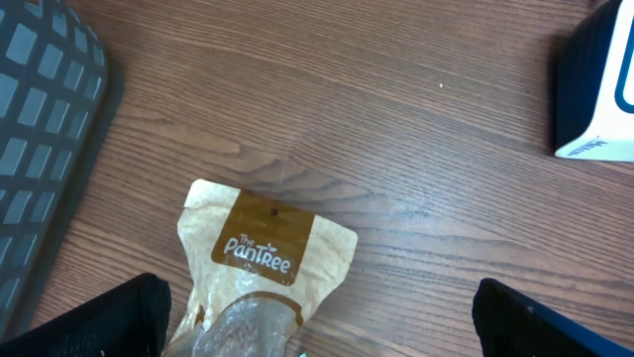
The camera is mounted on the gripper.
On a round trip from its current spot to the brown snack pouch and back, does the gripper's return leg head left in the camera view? no
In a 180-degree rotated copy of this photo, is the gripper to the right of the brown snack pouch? no
